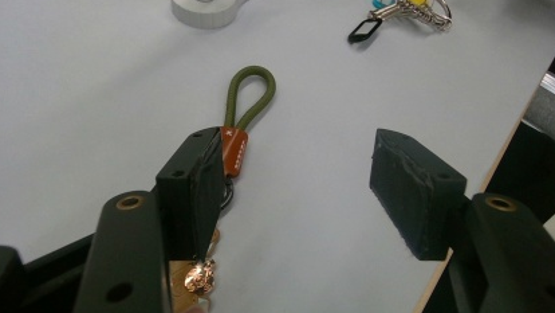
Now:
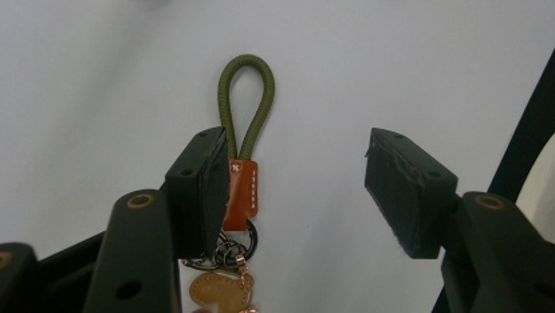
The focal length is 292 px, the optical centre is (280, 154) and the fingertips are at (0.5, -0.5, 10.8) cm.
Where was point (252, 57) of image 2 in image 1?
[258, 67]
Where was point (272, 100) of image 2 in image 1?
[272, 97]
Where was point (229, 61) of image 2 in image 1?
[239, 70]
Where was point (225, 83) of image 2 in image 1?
[235, 87]
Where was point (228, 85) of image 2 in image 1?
[236, 88]
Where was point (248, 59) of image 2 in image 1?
[255, 69]
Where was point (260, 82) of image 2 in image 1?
[264, 86]
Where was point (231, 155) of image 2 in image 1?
[228, 126]
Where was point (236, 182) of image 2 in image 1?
[226, 143]
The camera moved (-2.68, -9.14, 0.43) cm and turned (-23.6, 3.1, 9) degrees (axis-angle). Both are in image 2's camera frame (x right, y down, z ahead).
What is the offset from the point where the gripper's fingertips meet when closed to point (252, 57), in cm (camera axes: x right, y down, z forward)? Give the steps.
Match in image 1: (258, 67)
Lens distortion: small
Without the rotation = (258, 67) rotated by (23.6, -3.1, -9) degrees = (206, -86)
Disparity in y = -86 - 57 = -143 px
Pixels from centre = -86 - 154 = -240 px
Depth = (focal length * move down - pixels from centre * move ahead) / disparity = (292 * (-9.14) - (-240) * 0.43) / (-143) = (-2668.88 - (-103.2)) / (-143) = -2565.68 / (-143) = 17.9 cm
Right of the camera = (x - centre x) * depth / focal length = (252 - 280) * 17.9 / 292 = -1.7 cm
Down from the camera = (y - centre y) * depth / focal length = (57 - 154) * 17.9 / 292 = -5.9 cm
From the fingertips = (right, down, depth) - fingertips = (-1.7, -5.9, 17.9) - (0.5, -0.5, 10.8) = (-2.2, -5.4, 7.1) cm
If I closed now, would that point be between the fingertips? no
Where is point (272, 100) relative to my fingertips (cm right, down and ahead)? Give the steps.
Match in image 1: (272, 97)
Lens distortion: small
Without the rotation = (272, 97) rotated by (23.6, -3.1, -9) degrees = (232, -44)
Disparity in y = -44 - 100 = -144 px
Pixels from centre = -44 - 154 = -198 px
Depth = (focal length * move down - pixels from centre * move ahead) / disparity = (292 * (-9.14) - (-198) * 0.43) / (-144) = (-2668.88 - (-85.14)) / (-144) = -2583.74 / (-144) = 17.9 cm
Right of the camera = (x - centre x) * depth / focal length = (272 - 280) * 17.9 / 292 = -0.5 cm
Down from the camera = (y - centre y) * depth / focal length = (100 - 154) * 17.9 / 292 = -3.3 cm
From the fingertips = (right, down, depth) - fingertips = (-0.5, -3.3, 17.9) - (0.5, -0.5, 10.8) = (-1.0, -2.8, 7.1) cm
If I closed now, would that point be between the fingertips? no
